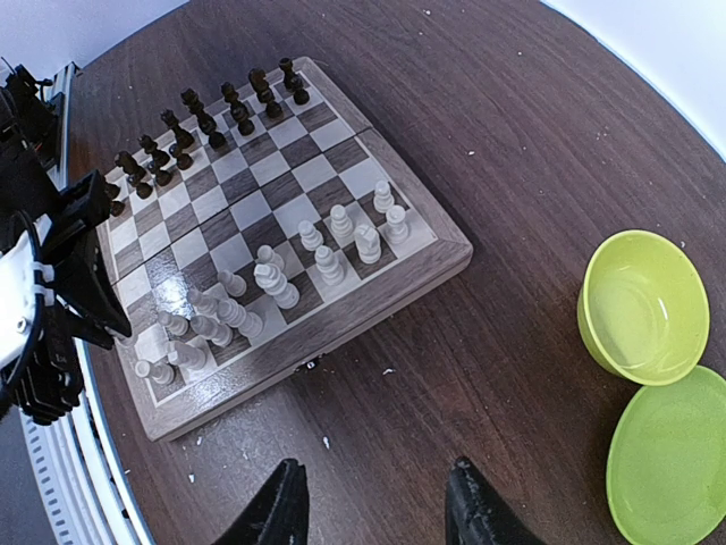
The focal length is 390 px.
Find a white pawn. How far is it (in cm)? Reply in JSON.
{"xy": [326, 260], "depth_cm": 25.9}
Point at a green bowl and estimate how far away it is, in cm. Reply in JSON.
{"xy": [643, 318], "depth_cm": 25.1}
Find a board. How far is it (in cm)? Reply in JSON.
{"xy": [315, 158], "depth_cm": 31.7}
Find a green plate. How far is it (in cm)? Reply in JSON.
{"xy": [666, 460], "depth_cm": 21.3}
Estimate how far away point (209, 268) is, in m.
0.29
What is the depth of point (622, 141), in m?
0.33
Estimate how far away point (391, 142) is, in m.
0.35
